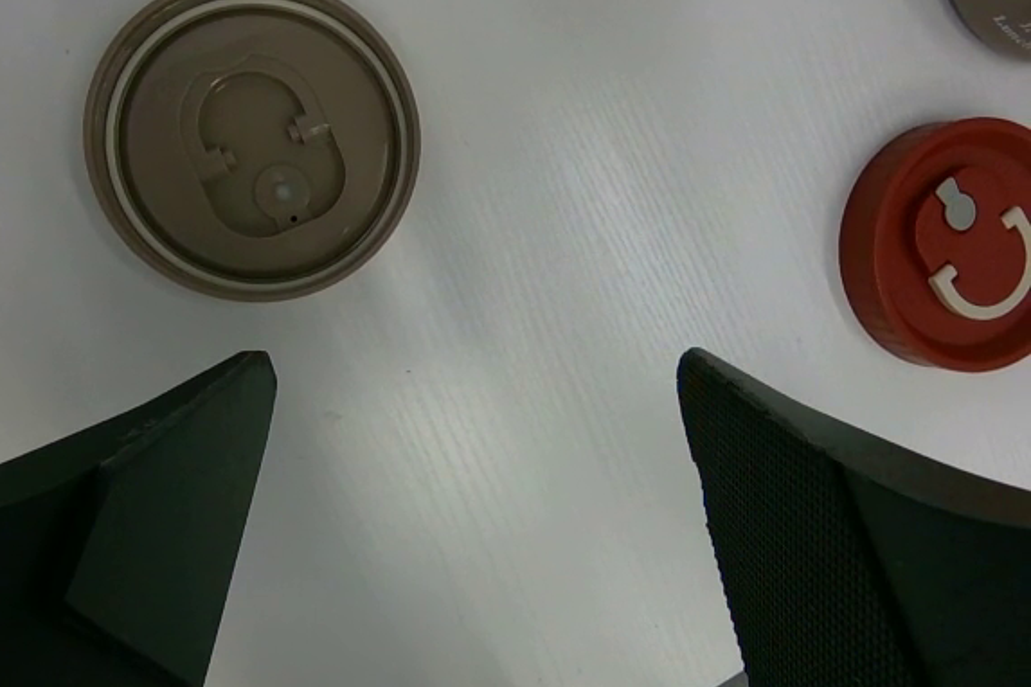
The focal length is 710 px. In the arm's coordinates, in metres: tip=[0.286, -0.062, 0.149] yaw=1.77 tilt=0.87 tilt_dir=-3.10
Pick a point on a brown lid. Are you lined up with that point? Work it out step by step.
Brown lid: pixel (252, 123)
Spot straight below the gripper: (411, 323)
Gap right in the image ≈ -0.060 m
Gap up in the image ≈ 0.076 m
Image right, in the arm's axes = (cos(yaw), sin(yaw)) = (cos(1.77), sin(1.77)) = (-0.198, 0.980)
Image up, in the arm's axes = (-sin(yaw), cos(yaw)) = (-0.980, -0.198)
Move = gap right × image right + gap up × image up = -0.060 × (-0.198, 0.980) + 0.076 × (-0.980, -0.198) = (-0.063, -0.074) m
Target = tip + move = (0.286, -0.062) + (-0.063, -0.074) = (0.223, -0.136) m
Length of the move = √((-0.063)² + (-0.074)²) = 0.097 m
Lined up (within 0.02 m)? 0.097 ≥ 0.02, so no
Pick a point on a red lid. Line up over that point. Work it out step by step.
Red lid: pixel (936, 231)
Spot straight below the gripper: (411, 323)
Gap right in the image ≈ 0.230 m
Gap up in the image ≈ 0.038 m
Image right, in the arm's axes = (cos(yaw), sin(yaw)) = (cos(1.77), sin(1.77)) = (-0.198, 0.980)
Image up, in the arm's axes = (-sin(yaw), cos(yaw)) = (-0.980, -0.198)
Move = gap right × image right + gap up × image up = 0.230 × (-0.198, 0.980) + 0.038 × (-0.980, -0.198) = (-0.083, 0.218) m
Target = tip + move = (0.286, -0.062) + (-0.083, 0.218) = (0.203, 0.156) m
Length of the move = √((-0.083)² + 0.218²) = 0.233 m
Lined up already (within 0.02 m)? 0.233 ≥ 0.02, so no
